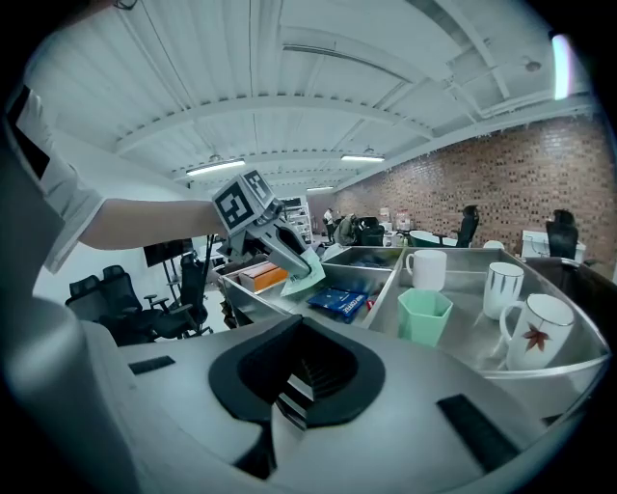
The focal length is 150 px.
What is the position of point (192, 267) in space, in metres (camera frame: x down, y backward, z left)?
(0.250, -1.388, 1.298)

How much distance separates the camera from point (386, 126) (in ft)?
6.995

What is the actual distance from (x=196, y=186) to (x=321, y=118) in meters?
3.818

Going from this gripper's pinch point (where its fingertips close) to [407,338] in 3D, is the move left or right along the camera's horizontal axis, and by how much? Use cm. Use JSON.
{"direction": "right", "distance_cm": 13.4}

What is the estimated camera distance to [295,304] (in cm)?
36.1

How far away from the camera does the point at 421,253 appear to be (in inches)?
12.72

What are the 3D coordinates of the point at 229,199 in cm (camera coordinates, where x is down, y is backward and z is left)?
(-6.5, -18.4, 10.7)

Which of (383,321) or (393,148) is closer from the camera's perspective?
(383,321)

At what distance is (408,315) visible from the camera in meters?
0.142

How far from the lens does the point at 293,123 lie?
6.598 feet

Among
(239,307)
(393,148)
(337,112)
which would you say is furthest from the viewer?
(393,148)

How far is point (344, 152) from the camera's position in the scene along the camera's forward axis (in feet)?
10.920

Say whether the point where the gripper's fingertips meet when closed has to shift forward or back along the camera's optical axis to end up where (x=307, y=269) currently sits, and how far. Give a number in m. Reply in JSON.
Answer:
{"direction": "forward", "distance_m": 0.137}

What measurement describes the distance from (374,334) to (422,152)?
13.738 ft

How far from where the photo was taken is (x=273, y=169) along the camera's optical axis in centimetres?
374.0

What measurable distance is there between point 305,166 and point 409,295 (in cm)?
436.6

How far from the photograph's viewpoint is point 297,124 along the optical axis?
6.826 feet

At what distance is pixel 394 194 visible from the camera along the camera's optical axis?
3555 mm

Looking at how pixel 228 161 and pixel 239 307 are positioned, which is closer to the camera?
pixel 239 307

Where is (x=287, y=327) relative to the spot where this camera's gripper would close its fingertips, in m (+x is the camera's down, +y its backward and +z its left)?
(0.000, 0.021, 0.005)

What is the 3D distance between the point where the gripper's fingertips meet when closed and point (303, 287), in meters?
0.136

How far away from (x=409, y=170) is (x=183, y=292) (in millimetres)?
5010

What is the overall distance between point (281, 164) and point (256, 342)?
4161mm

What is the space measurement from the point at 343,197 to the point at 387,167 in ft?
7.400

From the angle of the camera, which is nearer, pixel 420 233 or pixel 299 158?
pixel 420 233

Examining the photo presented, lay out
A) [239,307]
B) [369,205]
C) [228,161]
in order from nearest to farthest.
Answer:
[239,307], [228,161], [369,205]

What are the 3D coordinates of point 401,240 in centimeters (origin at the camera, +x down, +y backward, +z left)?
(-12.8, -333.6, -242.0)
